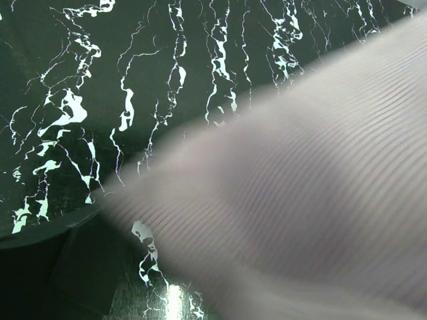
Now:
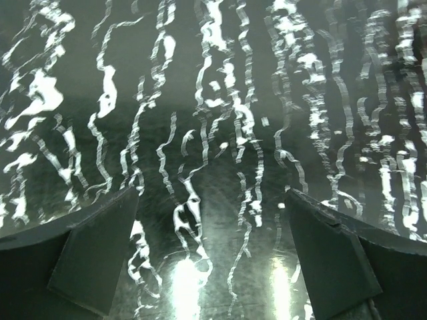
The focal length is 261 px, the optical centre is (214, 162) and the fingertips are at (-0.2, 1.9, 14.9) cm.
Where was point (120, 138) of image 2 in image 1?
[136, 151]
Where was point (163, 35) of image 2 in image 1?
[176, 66]
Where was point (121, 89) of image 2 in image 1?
[137, 109]
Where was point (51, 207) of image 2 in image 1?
[71, 209]
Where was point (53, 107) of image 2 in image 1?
[79, 121]
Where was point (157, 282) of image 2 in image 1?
[165, 285]
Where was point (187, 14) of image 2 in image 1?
[199, 49]
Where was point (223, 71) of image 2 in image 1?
[230, 97]
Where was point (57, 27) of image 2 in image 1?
[88, 53]
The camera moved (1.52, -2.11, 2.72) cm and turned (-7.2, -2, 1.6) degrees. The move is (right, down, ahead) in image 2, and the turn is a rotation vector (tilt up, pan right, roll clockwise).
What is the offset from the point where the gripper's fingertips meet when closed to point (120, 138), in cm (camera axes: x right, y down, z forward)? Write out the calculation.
Same point in image 1: (136, 151)
Lens distortion: small
Without the rotation = (136, 151) rotated by (7.2, 2, -1.6) degrees = (144, 120)
Disparity in x = 144 - 120 = 24 px
Pixels from centre = 144 - 214 = -70 px
Depth = (focal length × move right - pixels from centre × move ahead) / disparity = (261 × 1.52 - (-70) × 2.72) / 24 = (396.72 - (-190.4)) / 24 = 587.12 / 24 = 24.5 cm
Right of the camera = (x - centre x) × depth / focal length = (120 - 214) × 24.5 / 261 = -8.8 cm
Down from the camera = (y - centre y) × depth / focal length = (138 - 162) × 24.5 / 261 = -2.3 cm
Offset = (right, down, depth) - fingertips = (-8.8, -2.3, 24.5) - (-0.2, 1.9, 14.9) = (-8.6, -4.2, 9.6) cm
Between the fingers? no
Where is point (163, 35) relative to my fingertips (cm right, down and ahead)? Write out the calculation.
Same point in image 1: (176, 66)
Lens distortion: small
Without the rotation = (176, 66) rotated by (7.2, 2, -1.6) degrees = (180, 28)
Disparity in x = 180 - 163 = 17 px
Pixels from centre = 180 - 214 = -34 px
Depth = (focal length × move right - pixels from centre × move ahead) / disparity = (261 × 1.52 - (-34) × 2.72) / 17 = (396.72 - (-92.48)) / 17 = 489.2 / 17 = 28.8 cm
Right of the camera = (x - centre x) × depth / focal length = (163 - 214) × 28.8 / 261 = -5.6 cm
Down from the camera = (y - centre y) × depth / focal length = (35 - 162) × 28.8 / 261 = -14.0 cm
Offset = (right, down, depth) - fingertips = (-5.6, -14.0, 28.8) - (-0.2, 1.9, 14.9) = (-5.4, -15.9, 13.9) cm
Between the fingers? no
